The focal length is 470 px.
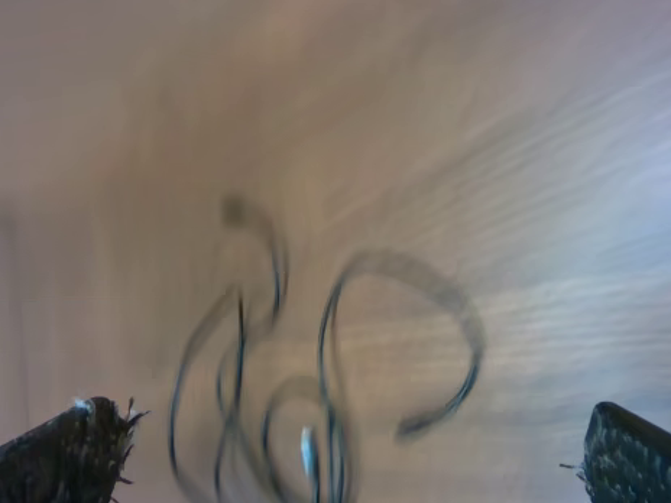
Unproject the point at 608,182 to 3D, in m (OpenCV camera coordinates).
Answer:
(0.171, -0.043, 0.285)

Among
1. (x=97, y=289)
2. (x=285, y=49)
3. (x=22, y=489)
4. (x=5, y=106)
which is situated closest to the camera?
(x=22, y=489)

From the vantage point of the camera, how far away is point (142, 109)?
0.670 m

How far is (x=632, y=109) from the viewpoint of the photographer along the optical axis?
277mm

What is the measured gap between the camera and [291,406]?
465mm

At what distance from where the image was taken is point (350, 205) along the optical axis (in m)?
0.420

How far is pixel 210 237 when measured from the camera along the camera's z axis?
55.8cm

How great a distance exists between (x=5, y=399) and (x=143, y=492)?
44.3cm

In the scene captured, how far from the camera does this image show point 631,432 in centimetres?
7.8

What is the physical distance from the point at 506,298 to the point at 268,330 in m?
0.254

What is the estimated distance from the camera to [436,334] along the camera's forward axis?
1.188 feet

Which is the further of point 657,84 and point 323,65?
point 323,65

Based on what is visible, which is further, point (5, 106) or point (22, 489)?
point (5, 106)

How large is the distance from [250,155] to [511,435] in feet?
1.214

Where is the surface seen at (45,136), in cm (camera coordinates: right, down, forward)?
(-43.3, -17.2, 72.1)

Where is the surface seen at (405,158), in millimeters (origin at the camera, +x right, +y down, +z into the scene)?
(58, -77, 384)

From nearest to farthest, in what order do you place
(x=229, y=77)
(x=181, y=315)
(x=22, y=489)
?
(x=22, y=489) < (x=229, y=77) < (x=181, y=315)

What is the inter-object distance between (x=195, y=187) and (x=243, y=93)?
130mm

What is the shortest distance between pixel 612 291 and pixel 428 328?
13.5 centimetres

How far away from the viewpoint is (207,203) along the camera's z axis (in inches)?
22.11

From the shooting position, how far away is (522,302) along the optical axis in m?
0.319

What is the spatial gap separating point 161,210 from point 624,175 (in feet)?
1.760
